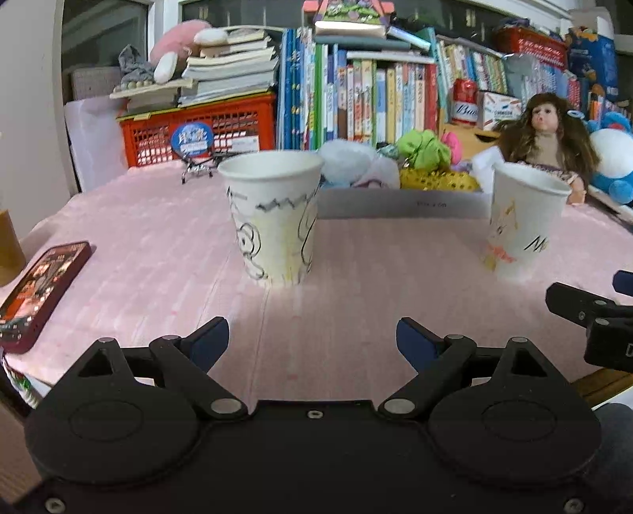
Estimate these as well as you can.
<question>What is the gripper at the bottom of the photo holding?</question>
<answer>It isn't holding anything; its jaws are open and empty.</answer>
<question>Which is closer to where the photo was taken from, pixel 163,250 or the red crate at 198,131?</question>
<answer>pixel 163,250</answer>
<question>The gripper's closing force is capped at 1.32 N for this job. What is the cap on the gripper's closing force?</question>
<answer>1.32 N</answer>
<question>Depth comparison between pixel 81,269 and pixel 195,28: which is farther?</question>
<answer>pixel 195,28</answer>
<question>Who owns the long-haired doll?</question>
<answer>The photo can't tell us who owns the doll.</answer>
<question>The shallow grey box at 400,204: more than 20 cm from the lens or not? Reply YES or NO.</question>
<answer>YES</answer>
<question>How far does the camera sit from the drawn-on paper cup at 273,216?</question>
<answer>18.7 cm</answer>
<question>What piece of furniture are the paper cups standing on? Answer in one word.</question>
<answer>Table</answer>
